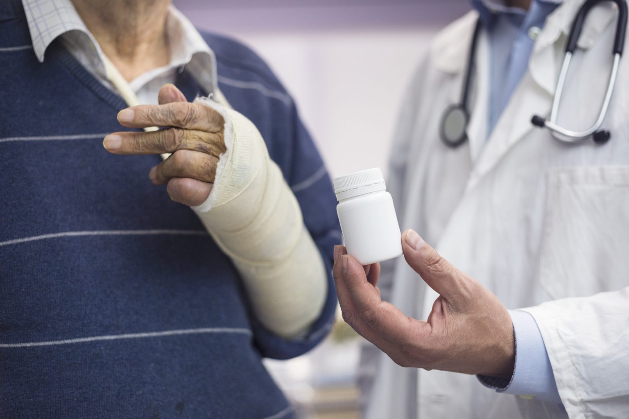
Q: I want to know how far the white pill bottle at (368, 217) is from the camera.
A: 21.5 inches
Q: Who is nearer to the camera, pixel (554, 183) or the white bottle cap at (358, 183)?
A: the white bottle cap at (358, 183)
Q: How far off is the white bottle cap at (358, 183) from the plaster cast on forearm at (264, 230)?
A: 5.5 inches
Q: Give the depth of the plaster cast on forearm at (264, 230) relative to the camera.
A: 25.7 inches
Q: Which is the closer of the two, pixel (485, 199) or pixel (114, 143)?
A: pixel (114, 143)
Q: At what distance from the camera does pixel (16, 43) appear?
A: 25.6 inches
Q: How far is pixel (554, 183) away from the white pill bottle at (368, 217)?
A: 9.8 inches
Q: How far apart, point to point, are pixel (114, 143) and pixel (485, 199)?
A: 15.6 inches
